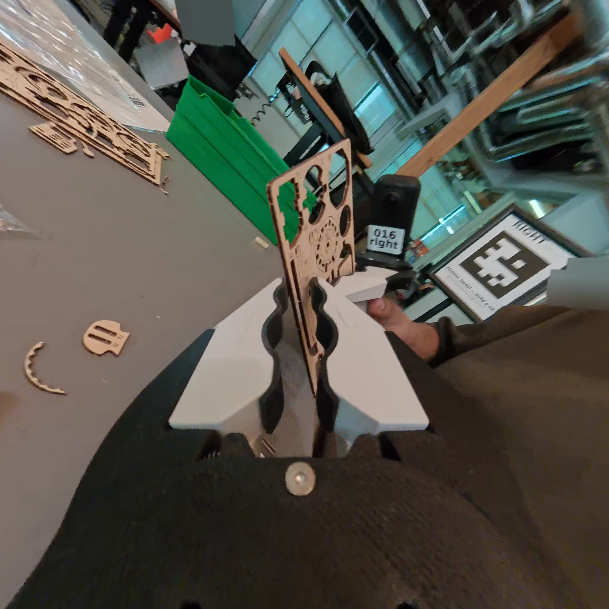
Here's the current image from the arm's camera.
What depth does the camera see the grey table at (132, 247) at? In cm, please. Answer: 23.5cm
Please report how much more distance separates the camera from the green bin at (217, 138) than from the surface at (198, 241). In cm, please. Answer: 10.8cm
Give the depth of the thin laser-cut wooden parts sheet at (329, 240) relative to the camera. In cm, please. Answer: 16.3cm
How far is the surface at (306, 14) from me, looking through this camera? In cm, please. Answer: 494.3cm
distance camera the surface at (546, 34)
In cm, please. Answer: 202.4cm
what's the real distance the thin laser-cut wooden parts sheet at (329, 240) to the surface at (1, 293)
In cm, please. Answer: 19.1cm
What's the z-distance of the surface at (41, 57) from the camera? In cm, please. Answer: 31.2cm
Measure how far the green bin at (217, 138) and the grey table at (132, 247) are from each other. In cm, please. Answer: 30.0cm
